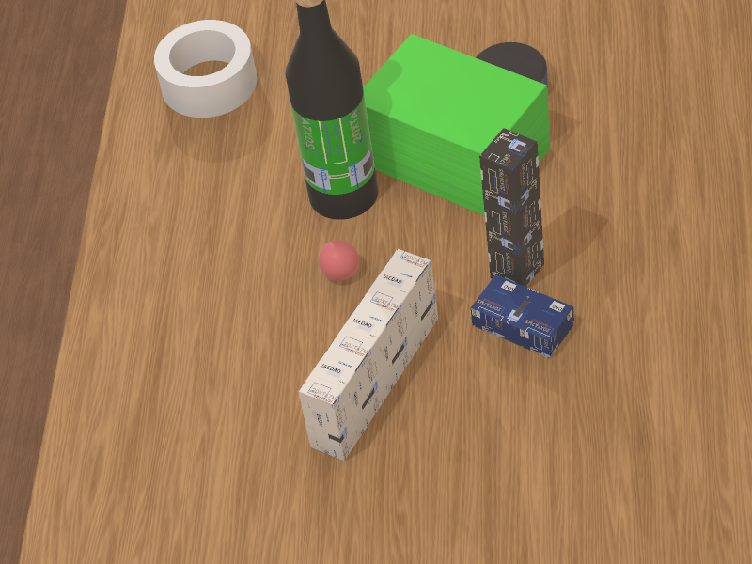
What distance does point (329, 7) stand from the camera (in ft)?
7.62

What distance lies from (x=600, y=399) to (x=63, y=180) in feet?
5.80

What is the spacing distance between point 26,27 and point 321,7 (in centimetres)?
195.3

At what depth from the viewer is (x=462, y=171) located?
2.05 meters

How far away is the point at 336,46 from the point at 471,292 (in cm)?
29.0

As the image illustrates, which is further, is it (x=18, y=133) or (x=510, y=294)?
(x=18, y=133)

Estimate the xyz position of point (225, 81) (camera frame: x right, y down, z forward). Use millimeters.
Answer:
(-169, -225, 2192)

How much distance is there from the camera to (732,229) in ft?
6.68

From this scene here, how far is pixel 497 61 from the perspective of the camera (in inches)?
85.98

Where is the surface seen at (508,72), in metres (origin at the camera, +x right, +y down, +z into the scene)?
(0.140, -0.222, 2.081)

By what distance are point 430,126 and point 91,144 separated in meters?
1.59

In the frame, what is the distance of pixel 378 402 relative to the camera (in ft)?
6.32

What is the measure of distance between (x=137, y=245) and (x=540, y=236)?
43.9 centimetres

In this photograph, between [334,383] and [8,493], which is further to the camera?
[8,493]

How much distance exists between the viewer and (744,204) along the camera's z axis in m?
2.06

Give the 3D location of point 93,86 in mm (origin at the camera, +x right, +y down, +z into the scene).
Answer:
(-523, -363, 3624)

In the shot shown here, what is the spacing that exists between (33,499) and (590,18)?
85.7 cm

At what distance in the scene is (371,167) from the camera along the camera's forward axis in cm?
207.8

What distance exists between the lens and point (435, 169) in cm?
207.6

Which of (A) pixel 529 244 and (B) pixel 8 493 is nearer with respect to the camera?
(A) pixel 529 244

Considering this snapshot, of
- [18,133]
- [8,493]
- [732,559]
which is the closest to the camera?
[732,559]

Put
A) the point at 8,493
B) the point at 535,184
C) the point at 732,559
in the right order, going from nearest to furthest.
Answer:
the point at 732,559 < the point at 535,184 < the point at 8,493

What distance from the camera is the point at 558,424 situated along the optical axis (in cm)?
190.0
